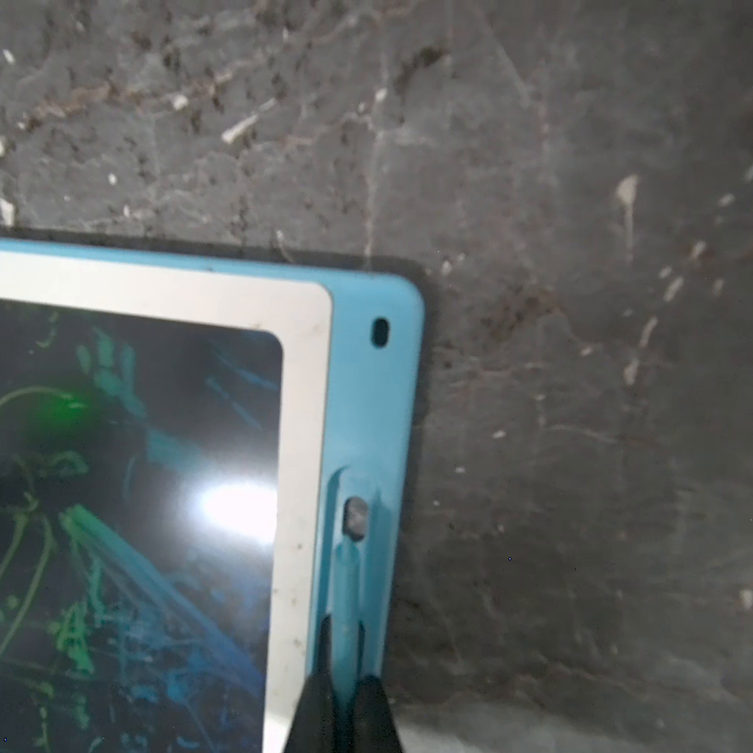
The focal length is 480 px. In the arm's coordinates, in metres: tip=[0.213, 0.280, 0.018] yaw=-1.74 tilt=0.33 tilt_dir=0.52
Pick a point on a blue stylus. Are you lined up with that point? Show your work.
Blue stylus: pixel (348, 589)
Spot straight below the gripper: (368, 670)
Gap right in the picture: about -0.003 m
Gap up in the picture: about 0.022 m
Picture right, in the arm's axes = (cos(yaw), sin(yaw)) = (cos(-1.74), sin(-1.74)) = (-0.168, -0.986)
Picture up, in the arm's axes = (-sin(yaw), cos(yaw)) = (0.986, -0.168)
Move = gap right * picture right + gap up * picture up = -0.003 * (-0.168, -0.986) + 0.022 * (0.986, -0.168) = (0.022, -0.001) m
New position = tip + move = (0.213, 0.280) + (0.022, -0.001) = (0.235, 0.279) m
Distance to move = sqrt(0.022^2 + (-0.001)^2) = 0.022 m
Lined up (within 0.02 m)? 0.022 >= 0.02, so no
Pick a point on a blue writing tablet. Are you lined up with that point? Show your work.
Blue writing tablet: pixel (393, 412)
Spot straight below the gripper: (368, 670)
Gap right in the picture: about 0.004 m
Gap up in the picture: about 0.053 m
Picture right, in the arm's axes = (cos(yaw), sin(yaw)) = (cos(-1.74), sin(-1.74)) = (-0.168, -0.986)
Picture up, in the arm's axes = (-sin(yaw), cos(yaw)) = (0.986, -0.168)
Move = gap right * picture right + gap up * picture up = 0.004 * (-0.168, -0.986) + 0.053 * (0.986, -0.168) = (0.052, -0.013) m
New position = tip + move = (0.213, 0.280) + (0.052, -0.013) = (0.265, 0.267) m
Distance to move = sqrt(0.052^2 + (-0.013)^2) = 0.054 m
Lined up (within 0.02 m)? 0.054 >= 0.02, so no
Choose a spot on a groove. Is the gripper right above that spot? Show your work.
Groove: pixel (361, 487)
Spot straight below the gripper: (368, 670)
Gap right in the picture: about -0.002 m
Gap up in the picture: about 0.039 m
Picture right, in the arm's axes = (cos(yaw), sin(yaw)) = (cos(-1.74), sin(-1.74)) = (-0.168, -0.986)
Picture up, in the arm's axes = (-sin(yaw), cos(yaw)) = (0.986, -0.168)
Move = gap right * picture right + gap up * picture up = -0.002 * (-0.168, -0.986) + 0.039 * (0.986, -0.168) = (0.039, -0.005) m
New position = tip + move = (0.213, 0.280) + (0.039, -0.005) = (0.252, 0.275) m
Distance to move = sqrt(0.039^2 + (-0.005)^2) = 0.039 m
Lined up (within 0.02 m)? 0.039 >= 0.02, so no
